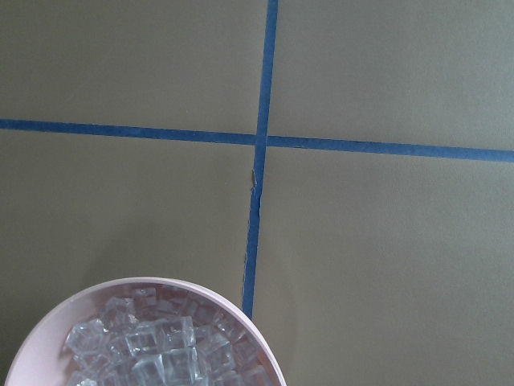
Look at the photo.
Set the gripper width for the ice at [86, 337]: how wide is it, in cm?

2.9 centimeters.

Distance of the ice at [86, 337] relative to the pink bowl at [42, 362], in cm?

3.3 centimeters.

So how far away from us is the pink bowl in this picture, in cm?

27.7 centimeters.

What depth would a depth sensor at the camera report for the ice at [86, 337], in cm?

29.2 centimeters.

